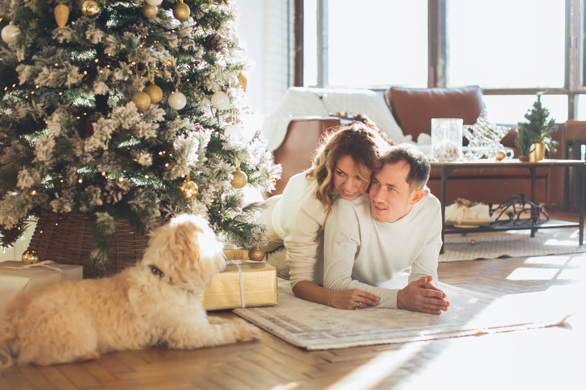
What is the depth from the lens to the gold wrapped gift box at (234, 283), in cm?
204.9
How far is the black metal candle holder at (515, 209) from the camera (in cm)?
364.5
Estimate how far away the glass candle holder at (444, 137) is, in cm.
337.1
